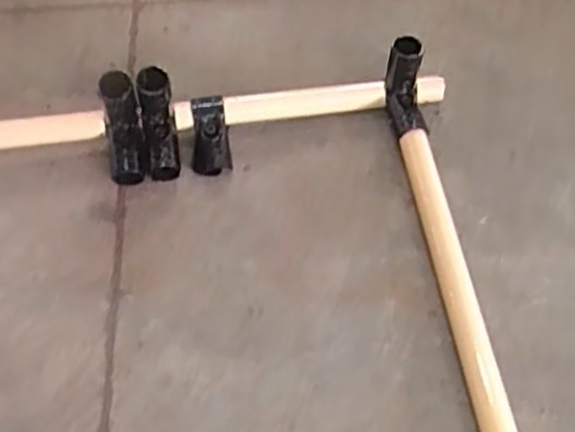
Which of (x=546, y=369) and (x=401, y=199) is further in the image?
(x=401, y=199)

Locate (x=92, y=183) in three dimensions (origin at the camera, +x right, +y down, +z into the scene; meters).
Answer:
(-0.195, -0.032, 0.753)

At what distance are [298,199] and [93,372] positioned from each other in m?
0.25

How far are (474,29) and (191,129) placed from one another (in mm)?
363

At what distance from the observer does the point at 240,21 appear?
0.87 metres

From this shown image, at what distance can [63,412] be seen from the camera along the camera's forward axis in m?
0.61

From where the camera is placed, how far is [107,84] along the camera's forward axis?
0.74 meters

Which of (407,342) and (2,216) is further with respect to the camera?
(2,216)

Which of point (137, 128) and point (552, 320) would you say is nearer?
point (552, 320)

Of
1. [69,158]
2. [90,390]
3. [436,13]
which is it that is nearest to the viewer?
[90,390]

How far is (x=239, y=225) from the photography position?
72.3 centimetres

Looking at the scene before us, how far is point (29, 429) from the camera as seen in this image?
60.8 cm

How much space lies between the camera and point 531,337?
0.66 m

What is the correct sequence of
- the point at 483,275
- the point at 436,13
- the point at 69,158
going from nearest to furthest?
1. the point at 483,275
2. the point at 69,158
3. the point at 436,13

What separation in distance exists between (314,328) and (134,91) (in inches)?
11.39

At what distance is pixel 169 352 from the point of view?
0.64 m

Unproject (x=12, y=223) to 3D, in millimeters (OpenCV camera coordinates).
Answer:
(-264, 7, 721)

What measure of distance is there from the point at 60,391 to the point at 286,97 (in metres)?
0.36

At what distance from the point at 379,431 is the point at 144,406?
193mm

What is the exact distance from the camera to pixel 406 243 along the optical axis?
2.307ft

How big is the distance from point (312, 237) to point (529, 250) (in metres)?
0.20

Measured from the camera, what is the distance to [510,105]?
80.0cm

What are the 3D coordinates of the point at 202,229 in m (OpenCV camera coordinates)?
(-0.081, 0.013, 0.721)
